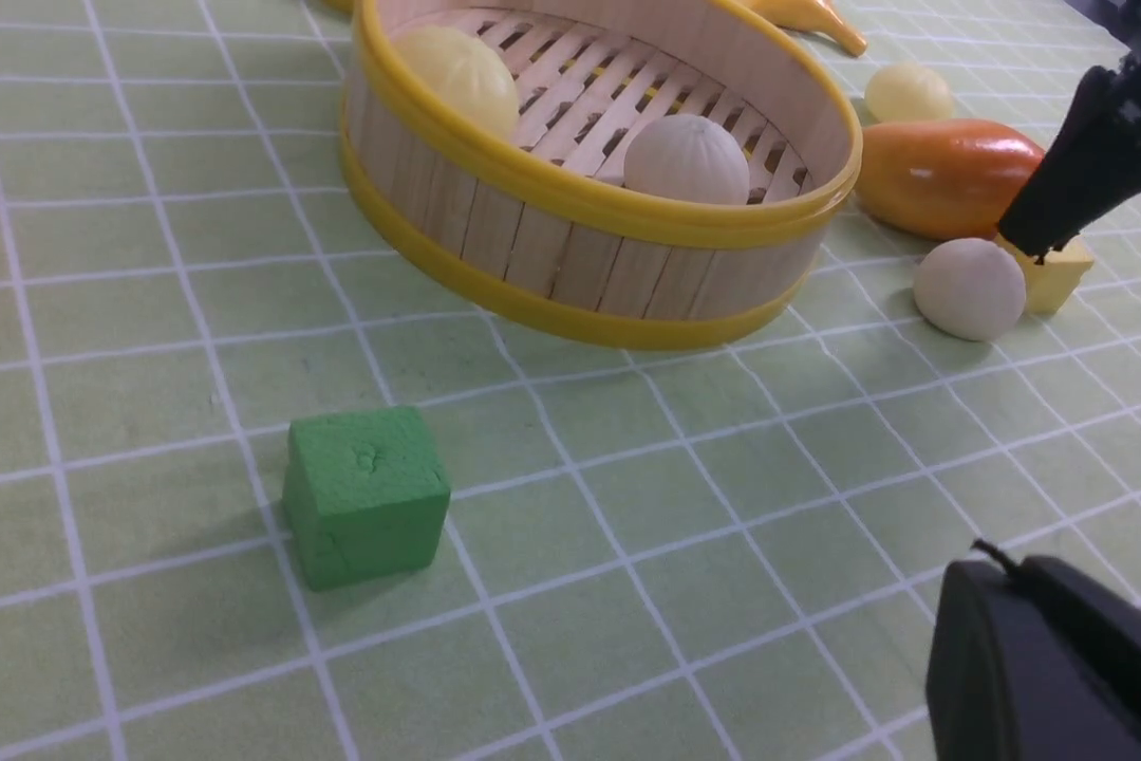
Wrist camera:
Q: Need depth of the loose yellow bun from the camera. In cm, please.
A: 57.9 centimeters
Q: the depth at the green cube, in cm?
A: 24.7 centimeters
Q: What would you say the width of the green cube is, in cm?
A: 4.7 centimeters
